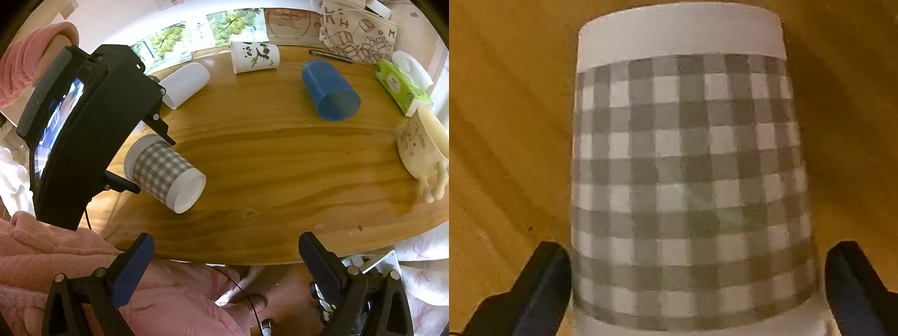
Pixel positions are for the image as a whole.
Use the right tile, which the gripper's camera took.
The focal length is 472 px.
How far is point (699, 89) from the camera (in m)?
0.090
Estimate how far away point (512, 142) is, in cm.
15.8
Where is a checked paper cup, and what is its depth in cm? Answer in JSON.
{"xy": [689, 186], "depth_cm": 8.7}
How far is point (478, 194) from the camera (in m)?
0.163
